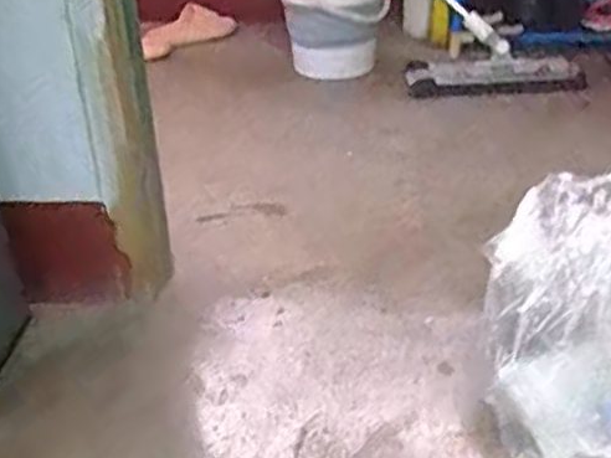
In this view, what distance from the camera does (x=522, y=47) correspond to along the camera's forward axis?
166.0cm

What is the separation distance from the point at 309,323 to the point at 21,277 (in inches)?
14.71

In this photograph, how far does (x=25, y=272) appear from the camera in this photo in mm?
1074

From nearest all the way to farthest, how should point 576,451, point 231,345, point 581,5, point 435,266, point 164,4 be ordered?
point 576,451 < point 231,345 < point 435,266 < point 581,5 < point 164,4

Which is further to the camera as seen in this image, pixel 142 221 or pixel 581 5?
pixel 581 5

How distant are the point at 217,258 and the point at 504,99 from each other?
0.70m

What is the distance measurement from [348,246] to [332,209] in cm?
11.2

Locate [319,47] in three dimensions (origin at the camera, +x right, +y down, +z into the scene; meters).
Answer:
(0.029, -0.367, 1.729)

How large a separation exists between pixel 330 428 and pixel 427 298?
0.25m

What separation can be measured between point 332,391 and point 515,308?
0.23 metres

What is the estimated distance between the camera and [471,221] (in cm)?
123.8

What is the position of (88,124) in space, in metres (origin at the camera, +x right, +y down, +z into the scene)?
(-0.261, -0.125, 1.019)

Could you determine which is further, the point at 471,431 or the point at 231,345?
the point at 231,345

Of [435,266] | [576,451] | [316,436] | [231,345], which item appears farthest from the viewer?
[435,266]

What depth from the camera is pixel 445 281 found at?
1.12 m

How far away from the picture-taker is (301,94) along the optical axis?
173.9 centimetres

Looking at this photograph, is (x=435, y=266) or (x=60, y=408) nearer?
(x=60, y=408)

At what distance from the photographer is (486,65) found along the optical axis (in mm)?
1650

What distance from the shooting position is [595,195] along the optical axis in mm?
943

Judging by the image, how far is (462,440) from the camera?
89.5 cm

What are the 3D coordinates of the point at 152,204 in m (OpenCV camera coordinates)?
(-0.194, -0.031, 1.066)

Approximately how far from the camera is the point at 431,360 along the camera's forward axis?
1.00 m

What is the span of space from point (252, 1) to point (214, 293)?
1.11 meters
